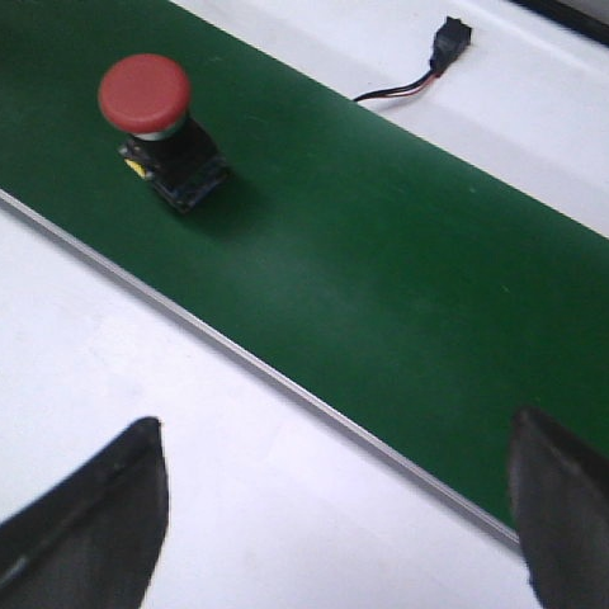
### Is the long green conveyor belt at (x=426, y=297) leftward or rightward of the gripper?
Right, as far as I can tell.

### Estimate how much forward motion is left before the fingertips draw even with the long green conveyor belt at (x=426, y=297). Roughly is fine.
7 inches in the pointing direction.

